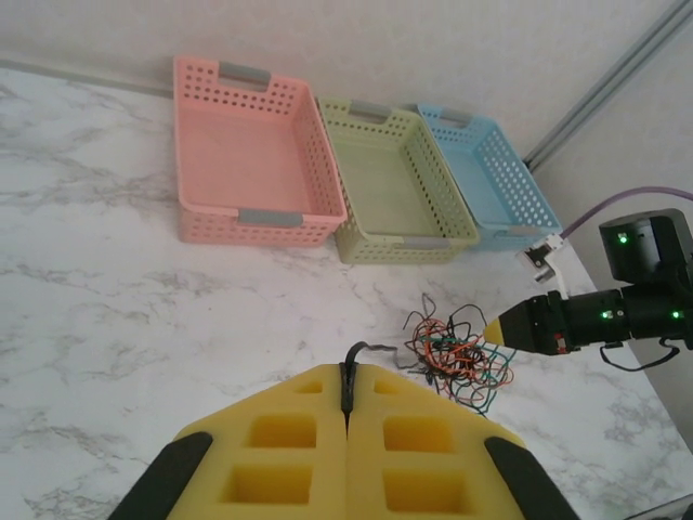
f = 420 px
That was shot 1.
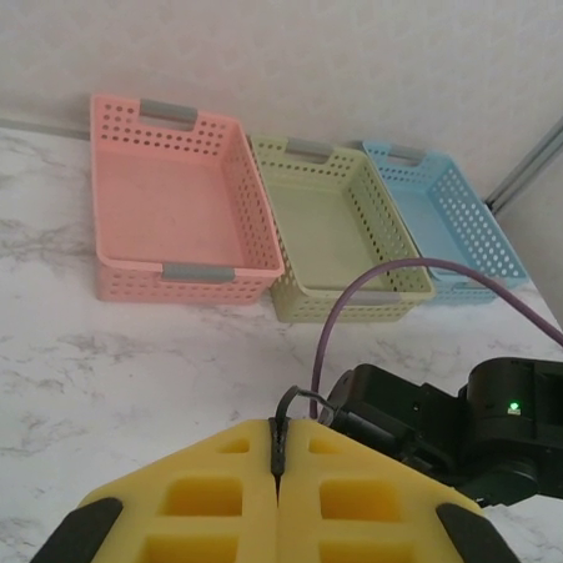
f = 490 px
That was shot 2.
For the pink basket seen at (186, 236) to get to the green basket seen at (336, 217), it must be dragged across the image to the right.
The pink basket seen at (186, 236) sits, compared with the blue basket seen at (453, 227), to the left in the photo.
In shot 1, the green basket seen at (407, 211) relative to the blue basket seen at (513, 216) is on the left.
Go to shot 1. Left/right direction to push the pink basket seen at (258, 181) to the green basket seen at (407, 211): right.
